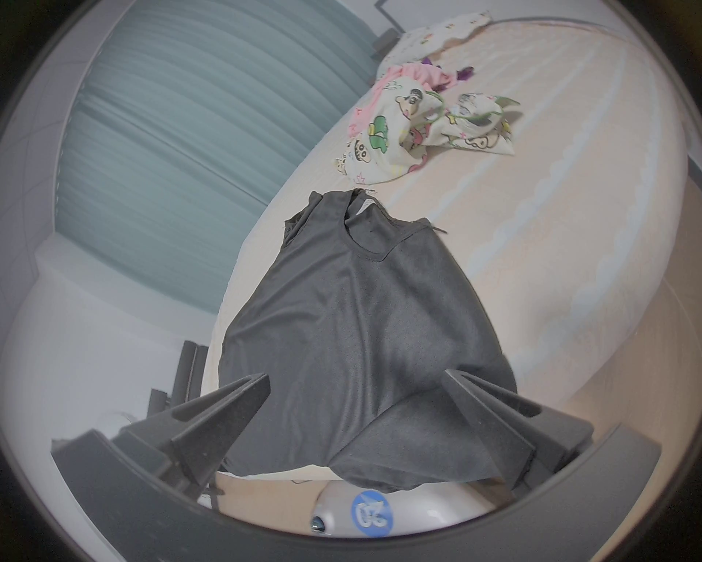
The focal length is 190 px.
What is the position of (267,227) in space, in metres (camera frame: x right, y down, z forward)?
(-0.384, -0.245, 0.816)

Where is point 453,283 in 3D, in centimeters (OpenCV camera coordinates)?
(7.6, 0.2, 13.0)

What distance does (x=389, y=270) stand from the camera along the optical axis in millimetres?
184

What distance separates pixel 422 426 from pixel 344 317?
0.13 meters

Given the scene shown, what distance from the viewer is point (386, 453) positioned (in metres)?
0.11

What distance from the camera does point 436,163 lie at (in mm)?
211

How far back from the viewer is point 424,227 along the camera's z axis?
16.5cm

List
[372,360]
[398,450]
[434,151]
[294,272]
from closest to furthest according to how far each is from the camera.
[398,450]
[372,360]
[434,151]
[294,272]

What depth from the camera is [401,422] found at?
0.364ft

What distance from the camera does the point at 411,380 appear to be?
123mm

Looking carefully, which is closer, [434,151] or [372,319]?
[372,319]

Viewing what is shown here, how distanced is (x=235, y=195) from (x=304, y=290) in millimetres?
1616

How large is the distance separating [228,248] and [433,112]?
80.43 inches

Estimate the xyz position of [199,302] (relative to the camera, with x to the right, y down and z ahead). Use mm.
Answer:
(-1898, 265, 1991)

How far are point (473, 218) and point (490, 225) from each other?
0.75 inches

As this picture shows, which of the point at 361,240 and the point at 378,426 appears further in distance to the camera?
the point at 361,240

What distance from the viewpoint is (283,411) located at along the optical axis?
0.20 meters

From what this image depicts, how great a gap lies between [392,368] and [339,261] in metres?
0.16

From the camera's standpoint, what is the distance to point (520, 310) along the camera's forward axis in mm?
97

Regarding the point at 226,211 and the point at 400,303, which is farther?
the point at 226,211

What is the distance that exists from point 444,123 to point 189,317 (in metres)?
2.76

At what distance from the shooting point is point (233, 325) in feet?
1.67

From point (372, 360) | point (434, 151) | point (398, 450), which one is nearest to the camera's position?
point (398, 450)
